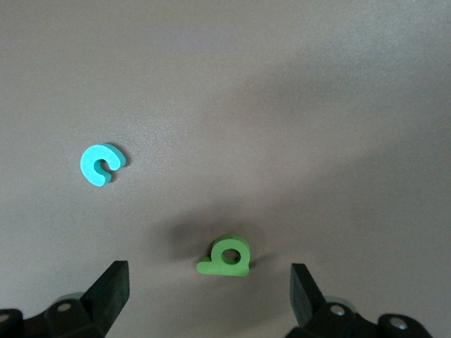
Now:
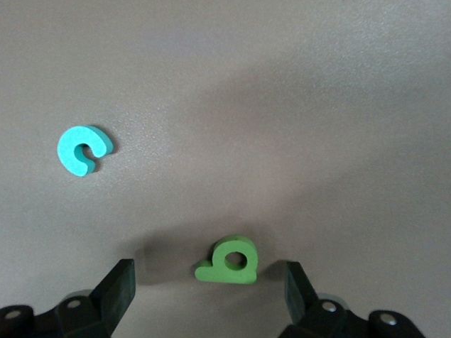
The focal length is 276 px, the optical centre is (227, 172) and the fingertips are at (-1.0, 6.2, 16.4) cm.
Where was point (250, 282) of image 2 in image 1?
[244, 275]
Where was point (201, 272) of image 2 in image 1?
[202, 266]
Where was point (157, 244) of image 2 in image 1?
[163, 242]
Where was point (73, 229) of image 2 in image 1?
[94, 230]
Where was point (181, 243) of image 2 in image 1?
[185, 241]
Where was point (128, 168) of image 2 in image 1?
[139, 178]
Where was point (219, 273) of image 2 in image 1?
[217, 267]
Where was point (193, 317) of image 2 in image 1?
[196, 304]
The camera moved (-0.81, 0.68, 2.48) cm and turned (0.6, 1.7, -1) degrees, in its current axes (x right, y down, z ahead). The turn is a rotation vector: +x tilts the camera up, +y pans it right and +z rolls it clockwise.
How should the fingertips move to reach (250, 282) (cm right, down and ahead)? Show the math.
Match in image 1: (244, 275)
Lens distortion: small
Without the rotation = (244, 275) rotated by (-0.6, -1.7, 1) degrees = (234, 278)
Disparity in x = 234 - 250 = -16 px
Pixels from centre = 234 - 227 = 7 px
Depth = (focal length * move right - pixels from centre * move ahead) / disparity = (276 * (-0.81) - 7 * 2.48) / (-16) = (-223.56 - 17.36) / (-16) = -240.92 / (-16) = 15.1 cm
Right of the camera = (x - centre x) * depth / focal length = (250 - 227) * 15.1 / 276 = 1.3 cm
Down from the camera = (y - centre y) * depth / focal length = (282 - 172) * 15.1 / 276 = 6.0 cm
From the fingertips = (right, down, depth) - fingertips = (1.3, 6.0, 15.1) - (-1.0, 6.2, 16.4) = (2.3, -0.2, -1.3) cm
Between the fingers? maybe
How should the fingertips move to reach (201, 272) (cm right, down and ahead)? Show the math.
Match in image 1: (202, 266)
Lens distortion: small
Without the rotation = (202, 266) rotated by (-0.6, -1.7, 1) degrees = (192, 269)
Disparity in x = 192 - 201 = -9 px, too small to triangulate
Estimated depth: about 14.5 cm
Right of the camera = (x - centre x) * depth / focal length = (201 - 227) * 14.5 / 276 = -1.4 cm
Down from the camera = (y - centre y) * depth / focal length = (272 - 172) * 14.5 / 276 = 5.3 cm
From the fingertips = (right, down, depth) - fingertips = (-1.4, 5.3, 14.5) - (-1.0, 6.2, 16.4) = (-0.4, -0.9, -1.9) cm
Between the fingers? maybe
